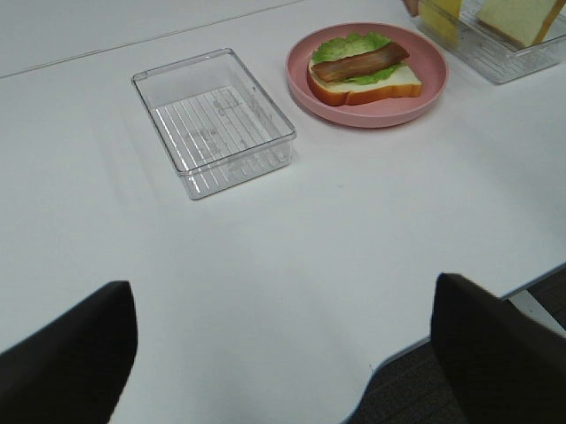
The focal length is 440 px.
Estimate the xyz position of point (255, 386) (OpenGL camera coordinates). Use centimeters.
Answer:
(-2.1, -13.5, -34.8)

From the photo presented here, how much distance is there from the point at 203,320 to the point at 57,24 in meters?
0.588

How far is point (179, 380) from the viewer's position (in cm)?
35.1

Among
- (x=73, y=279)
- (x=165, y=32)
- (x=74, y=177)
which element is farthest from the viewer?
(x=165, y=32)

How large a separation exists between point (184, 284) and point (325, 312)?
0.130 metres

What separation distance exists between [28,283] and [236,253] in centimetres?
19.0

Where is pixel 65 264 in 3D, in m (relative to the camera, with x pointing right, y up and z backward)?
(-0.206, -0.050, -0.419)

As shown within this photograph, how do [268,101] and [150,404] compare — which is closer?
[150,404]

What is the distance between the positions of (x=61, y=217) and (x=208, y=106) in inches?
8.85

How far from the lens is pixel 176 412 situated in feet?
1.106

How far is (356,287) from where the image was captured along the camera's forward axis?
39.9cm

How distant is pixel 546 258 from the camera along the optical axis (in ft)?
1.366

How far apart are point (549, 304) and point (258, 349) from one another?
3.390ft

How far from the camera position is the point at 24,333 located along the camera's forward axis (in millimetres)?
377

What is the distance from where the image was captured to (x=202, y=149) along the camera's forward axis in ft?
1.693

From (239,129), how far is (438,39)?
0.342 metres

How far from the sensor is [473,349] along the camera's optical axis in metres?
0.101

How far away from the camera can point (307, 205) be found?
0.460 meters

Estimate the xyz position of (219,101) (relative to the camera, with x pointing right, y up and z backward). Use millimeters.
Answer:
(-84, 146, -571)

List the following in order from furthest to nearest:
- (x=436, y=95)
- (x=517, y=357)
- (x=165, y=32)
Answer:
(x=165, y=32) > (x=436, y=95) > (x=517, y=357)

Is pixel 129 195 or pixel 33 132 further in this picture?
pixel 33 132

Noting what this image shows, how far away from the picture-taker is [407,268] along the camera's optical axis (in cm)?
41.2

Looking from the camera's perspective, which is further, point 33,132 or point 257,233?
point 33,132
